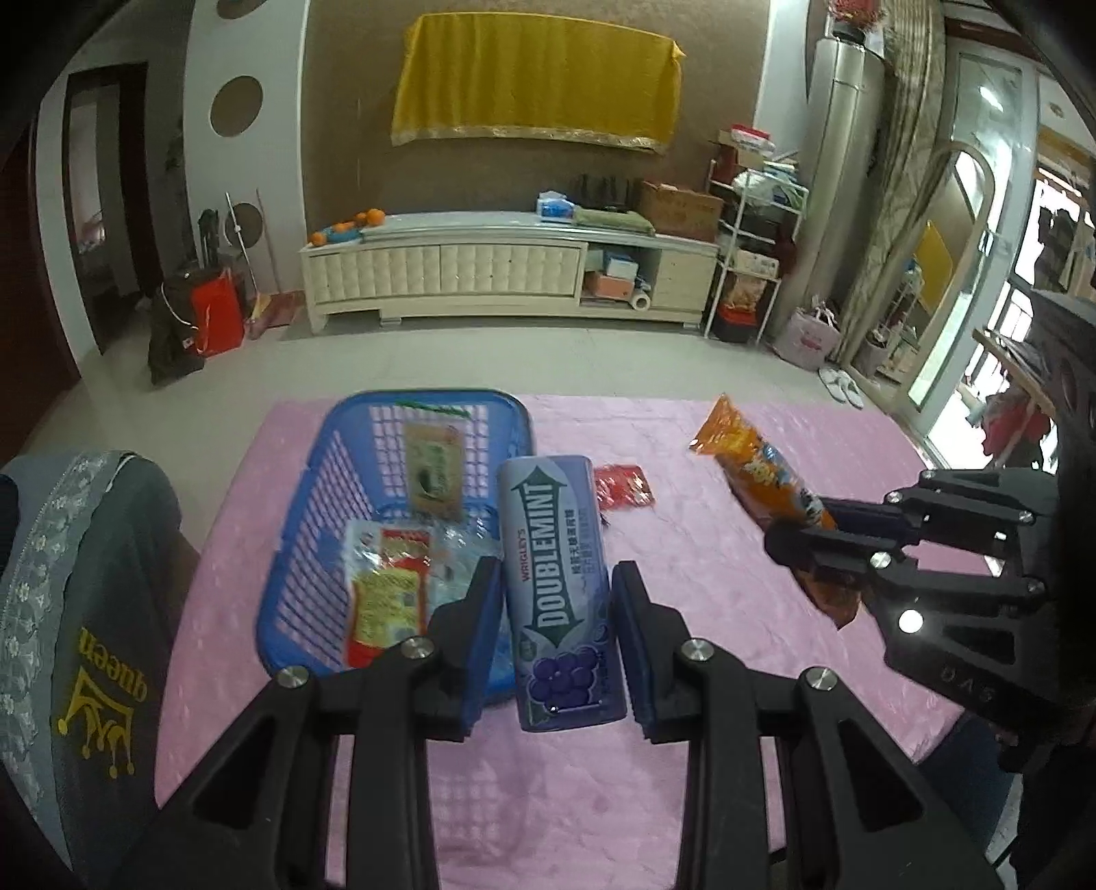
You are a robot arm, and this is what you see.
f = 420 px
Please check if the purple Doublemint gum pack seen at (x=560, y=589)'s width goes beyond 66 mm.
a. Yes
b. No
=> b
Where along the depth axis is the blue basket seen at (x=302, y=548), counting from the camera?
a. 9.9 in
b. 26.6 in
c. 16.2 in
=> a
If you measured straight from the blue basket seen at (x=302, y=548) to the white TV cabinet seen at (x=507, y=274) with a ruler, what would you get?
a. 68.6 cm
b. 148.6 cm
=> b
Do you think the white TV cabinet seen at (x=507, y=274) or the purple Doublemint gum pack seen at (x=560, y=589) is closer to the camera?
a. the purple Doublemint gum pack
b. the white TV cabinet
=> a
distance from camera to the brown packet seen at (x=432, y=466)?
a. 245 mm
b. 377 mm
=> b
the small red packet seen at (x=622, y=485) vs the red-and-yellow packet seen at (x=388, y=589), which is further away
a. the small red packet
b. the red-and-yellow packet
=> a
